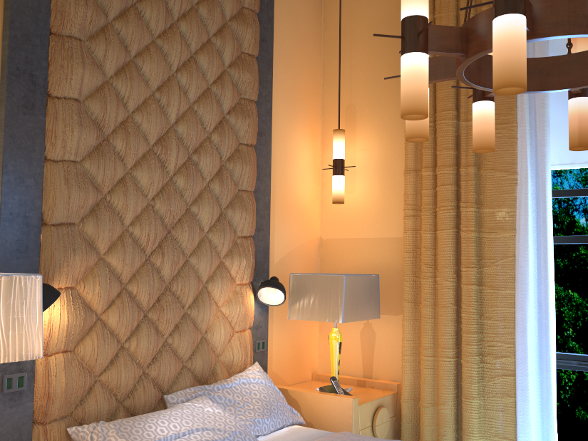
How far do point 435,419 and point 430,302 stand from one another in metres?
0.74

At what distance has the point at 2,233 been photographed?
2675 millimetres

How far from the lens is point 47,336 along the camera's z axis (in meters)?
2.80

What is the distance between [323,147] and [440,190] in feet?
3.70

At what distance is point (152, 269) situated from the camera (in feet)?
10.9

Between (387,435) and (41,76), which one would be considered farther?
(387,435)

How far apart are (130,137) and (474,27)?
6.07ft

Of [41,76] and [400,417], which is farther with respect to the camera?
[400,417]

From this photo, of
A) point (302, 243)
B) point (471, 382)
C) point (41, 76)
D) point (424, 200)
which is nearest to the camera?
point (41, 76)

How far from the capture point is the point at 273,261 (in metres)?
4.33

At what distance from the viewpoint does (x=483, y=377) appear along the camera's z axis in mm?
3902

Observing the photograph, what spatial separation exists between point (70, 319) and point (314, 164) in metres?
2.42

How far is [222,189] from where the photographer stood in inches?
149

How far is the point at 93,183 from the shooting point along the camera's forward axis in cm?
305

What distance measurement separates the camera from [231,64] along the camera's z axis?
3926 mm

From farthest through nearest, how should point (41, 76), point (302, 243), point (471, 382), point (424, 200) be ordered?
point (302, 243), point (424, 200), point (471, 382), point (41, 76)

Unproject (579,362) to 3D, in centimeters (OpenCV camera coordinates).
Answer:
(178, 89, 395)

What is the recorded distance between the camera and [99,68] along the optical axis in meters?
3.09

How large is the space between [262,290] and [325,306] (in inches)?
16.9

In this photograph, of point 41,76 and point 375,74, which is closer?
point 41,76

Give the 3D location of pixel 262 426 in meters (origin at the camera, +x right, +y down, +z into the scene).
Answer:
(-0.17, 1.12, 3.42)

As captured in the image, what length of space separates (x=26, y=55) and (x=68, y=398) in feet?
5.07

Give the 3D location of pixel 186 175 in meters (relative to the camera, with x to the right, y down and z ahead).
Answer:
(-0.60, -0.25, 3.53)
